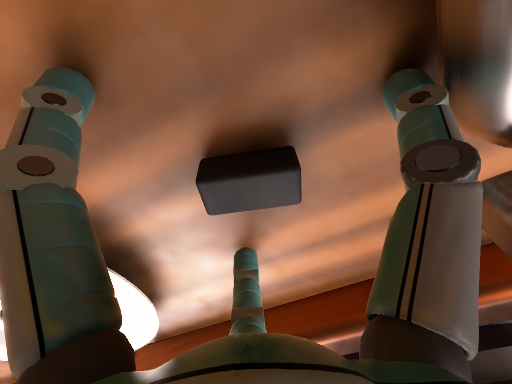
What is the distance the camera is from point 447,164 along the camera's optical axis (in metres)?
0.064

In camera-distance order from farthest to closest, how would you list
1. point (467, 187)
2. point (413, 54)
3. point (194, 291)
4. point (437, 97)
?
point (194, 291), point (413, 54), point (437, 97), point (467, 187)

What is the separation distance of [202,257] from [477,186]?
0.173m

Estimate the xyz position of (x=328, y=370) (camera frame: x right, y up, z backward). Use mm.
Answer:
(8, -20, -28)

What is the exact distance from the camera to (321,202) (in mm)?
161

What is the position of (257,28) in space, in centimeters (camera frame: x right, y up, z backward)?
(0.1, 6.4, -9.6)

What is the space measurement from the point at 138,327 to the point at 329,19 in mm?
279

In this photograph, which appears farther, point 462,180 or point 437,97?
point 437,97

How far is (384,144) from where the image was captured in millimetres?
134

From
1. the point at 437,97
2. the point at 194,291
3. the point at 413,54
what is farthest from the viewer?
the point at 194,291

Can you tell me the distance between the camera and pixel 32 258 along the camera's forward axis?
4.9 cm

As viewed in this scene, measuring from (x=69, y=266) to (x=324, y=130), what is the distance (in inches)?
4.57

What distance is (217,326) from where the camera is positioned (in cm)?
27.4

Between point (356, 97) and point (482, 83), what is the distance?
46mm

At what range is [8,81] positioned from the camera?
0.105 meters

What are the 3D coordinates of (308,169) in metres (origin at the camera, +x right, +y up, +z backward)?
(0.030, 0.013, -0.143)

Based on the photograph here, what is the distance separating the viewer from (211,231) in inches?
6.86

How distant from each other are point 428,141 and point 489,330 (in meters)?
0.352

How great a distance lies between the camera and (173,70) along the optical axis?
10.5 cm

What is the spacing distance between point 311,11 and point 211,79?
0.047 meters

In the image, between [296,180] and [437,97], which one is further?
[296,180]

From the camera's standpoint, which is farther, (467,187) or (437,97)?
(437,97)

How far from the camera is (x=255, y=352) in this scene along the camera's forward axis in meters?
0.029
